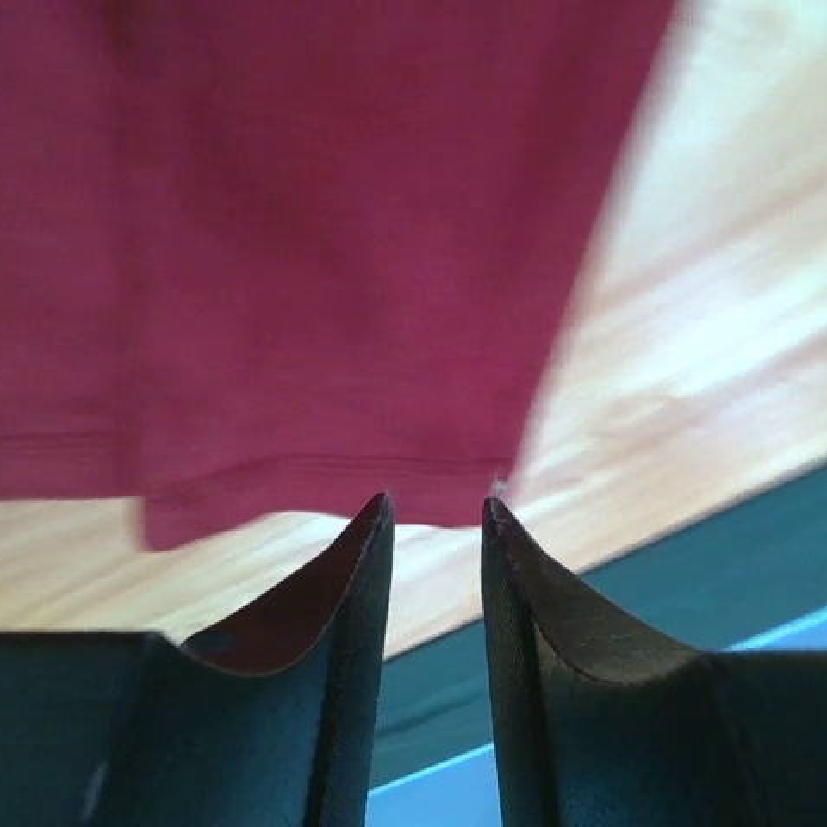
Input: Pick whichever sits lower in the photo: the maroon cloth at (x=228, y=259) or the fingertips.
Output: The fingertips.
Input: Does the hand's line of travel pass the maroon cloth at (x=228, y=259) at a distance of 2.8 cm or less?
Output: No.
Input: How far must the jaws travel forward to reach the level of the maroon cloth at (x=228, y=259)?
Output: ~0.054 m.
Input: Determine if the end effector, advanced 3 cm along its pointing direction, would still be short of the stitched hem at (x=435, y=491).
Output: Yes.
